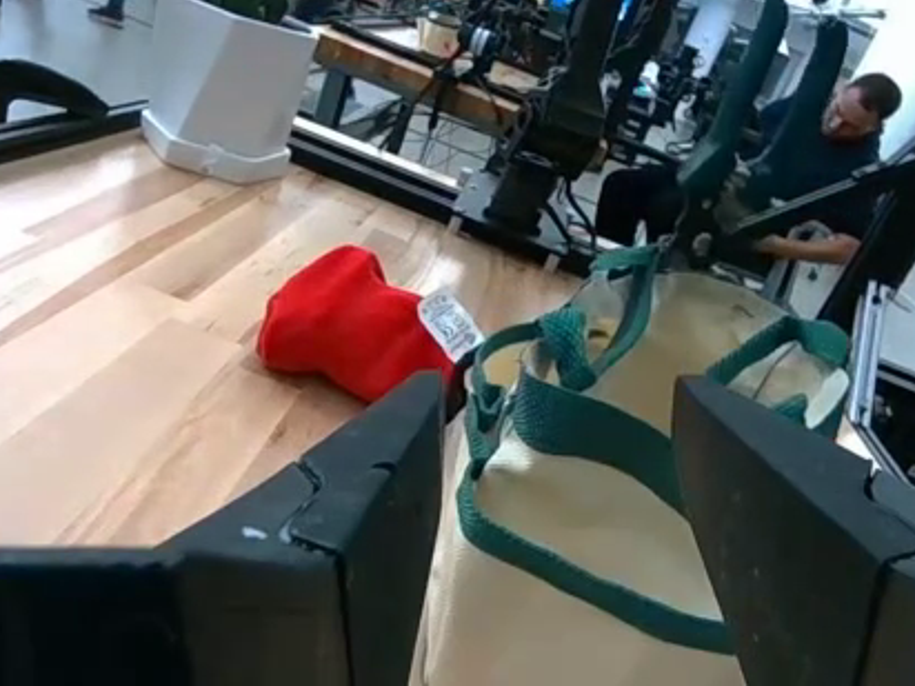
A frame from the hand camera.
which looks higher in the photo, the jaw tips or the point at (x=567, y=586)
In the photo, the jaw tips appear higher than the point at (x=567, y=586).

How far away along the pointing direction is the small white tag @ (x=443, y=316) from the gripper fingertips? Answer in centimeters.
26.5 centimeters or so.

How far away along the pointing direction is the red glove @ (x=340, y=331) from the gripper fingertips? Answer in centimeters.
26.8 centimeters or so.

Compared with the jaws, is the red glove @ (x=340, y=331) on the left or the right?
Should be left.

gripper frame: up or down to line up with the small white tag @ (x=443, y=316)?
Shift down.

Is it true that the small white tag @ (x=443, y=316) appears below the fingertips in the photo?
Nope.

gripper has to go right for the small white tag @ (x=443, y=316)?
Nope

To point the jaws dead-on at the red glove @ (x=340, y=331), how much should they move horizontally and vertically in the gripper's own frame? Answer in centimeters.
You'd move 9.6 centimeters left and 10.0 centimeters down.

